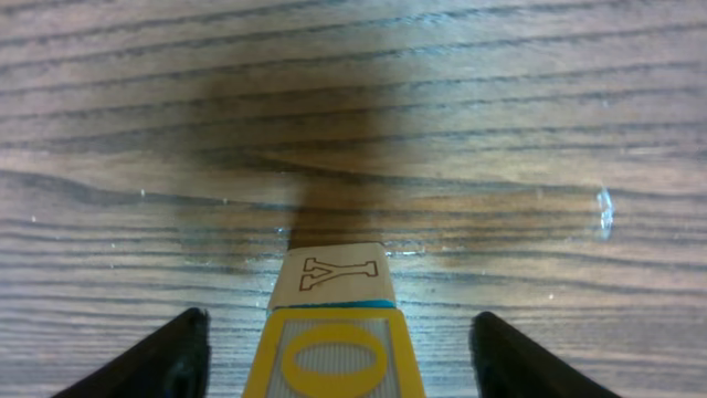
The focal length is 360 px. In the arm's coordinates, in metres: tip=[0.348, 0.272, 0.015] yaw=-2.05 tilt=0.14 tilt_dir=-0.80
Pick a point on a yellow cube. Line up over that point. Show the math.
Yellow cube: at (335, 352)
Spot straight below the gripper: (347, 287)
Error right in the picture ~ -0.004 m
Error up in the picture ~ 0.012 m (measured parallel to the ground, though from here the point appears below the landing spot)
Picture right, in the arm's axes = (cos(yaw), sin(yaw)) = (cos(-2.05), sin(-2.05)) = (-0.461, -0.887)
Picture up, in the arm's axes = (-sin(yaw), cos(yaw)) = (0.887, -0.461)
Move = error right * picture right + error up * picture up = -0.004 * (-0.461, -0.887) + 0.012 * (0.887, -0.461) = (0.012, -0.002) m
Goal = tip + move = (0.348, 0.272) + (0.012, -0.002) = (0.360, 0.270) m
Distance to move = sqrt(0.012**2 + (-0.002)**2) = 0.012 m
Lined up already (within 0.02 m)? 0.012 < 0.02, so yes
